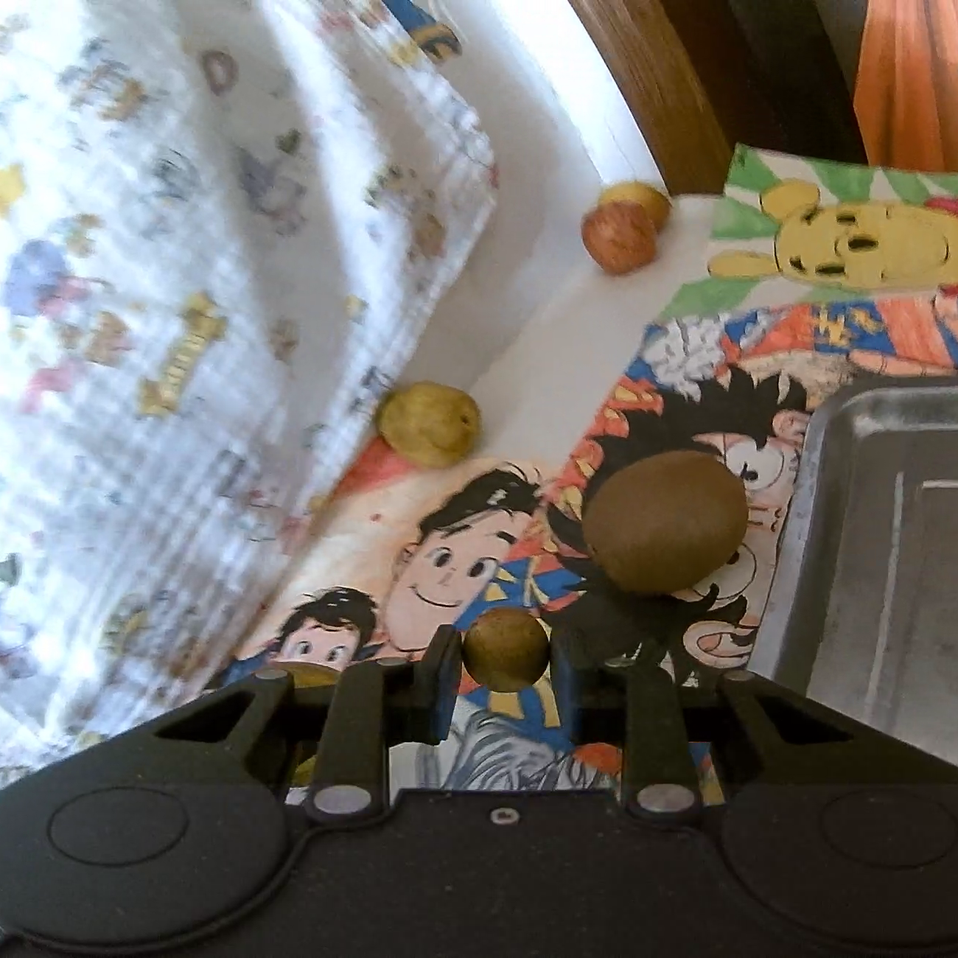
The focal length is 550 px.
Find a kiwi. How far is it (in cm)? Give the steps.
Pixel: (665, 520)
Endpoints: (600, 567), (733, 474)
Span in the image = sqrt((733 - 600)^2 + (567 - 474)^2) = 162 px
Physical span ≈ 6.2 cm
Depth = focal length * physical span / span in the image = 550 * 6.2 / 162 = 21.0 cm
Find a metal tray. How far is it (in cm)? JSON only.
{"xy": [939, 520], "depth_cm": 16.4}
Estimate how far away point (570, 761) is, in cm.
18.5
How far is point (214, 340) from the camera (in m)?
0.25
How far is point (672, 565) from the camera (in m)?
0.20
